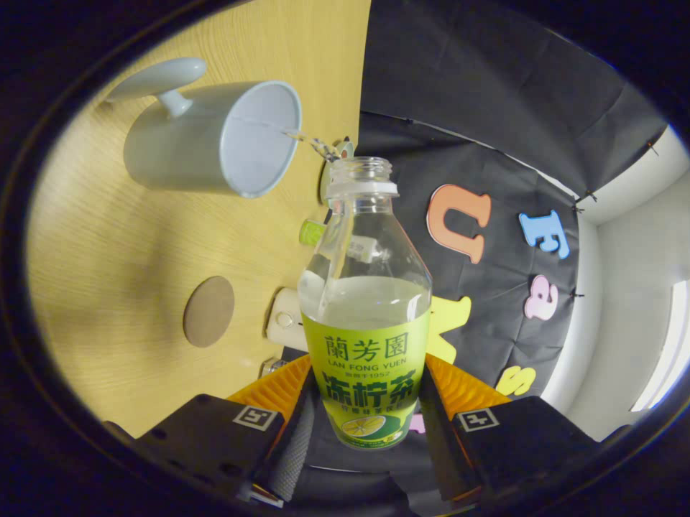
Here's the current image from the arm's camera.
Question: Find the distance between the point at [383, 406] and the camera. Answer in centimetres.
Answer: Approx. 9.6 centimetres.

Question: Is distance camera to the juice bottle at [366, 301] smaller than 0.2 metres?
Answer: Yep.

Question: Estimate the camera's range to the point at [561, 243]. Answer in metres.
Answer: Approx. 0.770 metres.

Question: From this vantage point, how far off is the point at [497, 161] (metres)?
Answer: Approx. 0.787 metres.

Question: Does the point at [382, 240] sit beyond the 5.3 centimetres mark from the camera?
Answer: Yep.

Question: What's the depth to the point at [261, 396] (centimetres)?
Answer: Approx. 8.7 centimetres.

